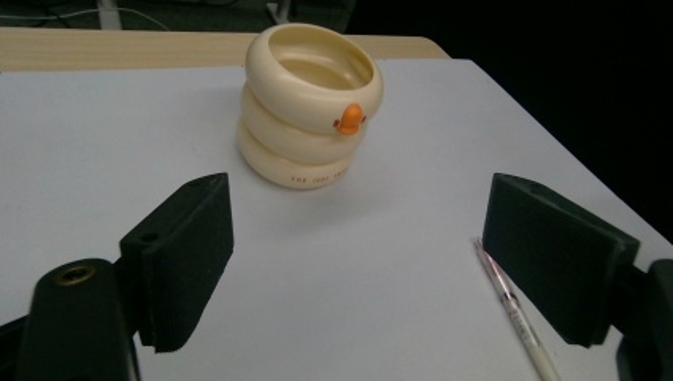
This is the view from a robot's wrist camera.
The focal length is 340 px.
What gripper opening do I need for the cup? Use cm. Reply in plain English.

About 9.3 centimetres, judging by the image.

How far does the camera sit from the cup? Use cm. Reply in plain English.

Close to 22.2 centimetres.

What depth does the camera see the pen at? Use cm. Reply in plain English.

About 27.4 centimetres from the camera.

